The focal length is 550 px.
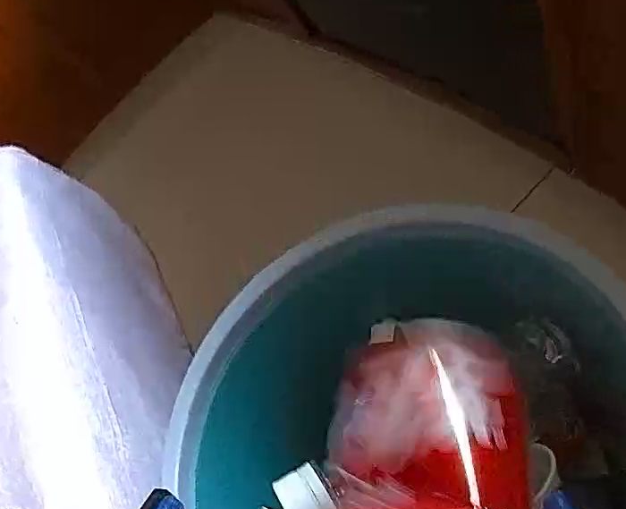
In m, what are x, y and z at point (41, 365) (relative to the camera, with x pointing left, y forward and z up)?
(0.146, 0.265, -0.053)

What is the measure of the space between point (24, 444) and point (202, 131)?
101.5 centimetres

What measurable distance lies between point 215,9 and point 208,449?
1359 mm

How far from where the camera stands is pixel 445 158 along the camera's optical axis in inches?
31.85

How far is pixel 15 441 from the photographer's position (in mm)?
239

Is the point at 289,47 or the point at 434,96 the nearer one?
the point at 434,96

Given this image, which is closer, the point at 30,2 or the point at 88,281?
the point at 88,281

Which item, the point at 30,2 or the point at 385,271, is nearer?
the point at 385,271

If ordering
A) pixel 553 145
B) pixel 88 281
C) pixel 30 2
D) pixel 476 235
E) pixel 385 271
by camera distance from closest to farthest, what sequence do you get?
pixel 476 235 → pixel 385 271 → pixel 88 281 → pixel 553 145 → pixel 30 2

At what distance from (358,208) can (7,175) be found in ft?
1.740

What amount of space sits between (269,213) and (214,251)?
120mm

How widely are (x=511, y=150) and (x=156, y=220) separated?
704mm

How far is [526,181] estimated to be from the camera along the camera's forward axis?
721 millimetres

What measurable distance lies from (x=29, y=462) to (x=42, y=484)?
0.72 inches

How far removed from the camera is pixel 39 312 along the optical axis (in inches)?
11.71

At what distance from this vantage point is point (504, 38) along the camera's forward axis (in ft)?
1.748

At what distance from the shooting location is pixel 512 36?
0.517 m

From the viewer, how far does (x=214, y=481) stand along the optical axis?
0.259 meters

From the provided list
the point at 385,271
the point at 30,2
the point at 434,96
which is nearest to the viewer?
the point at 385,271

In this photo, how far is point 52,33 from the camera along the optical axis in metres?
1.180

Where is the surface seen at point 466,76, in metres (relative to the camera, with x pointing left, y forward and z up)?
(-0.195, 0.685, 0.242)

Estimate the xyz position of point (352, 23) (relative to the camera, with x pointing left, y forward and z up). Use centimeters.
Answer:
(-5.6, 83.9, 37.8)

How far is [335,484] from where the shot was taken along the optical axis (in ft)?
0.660
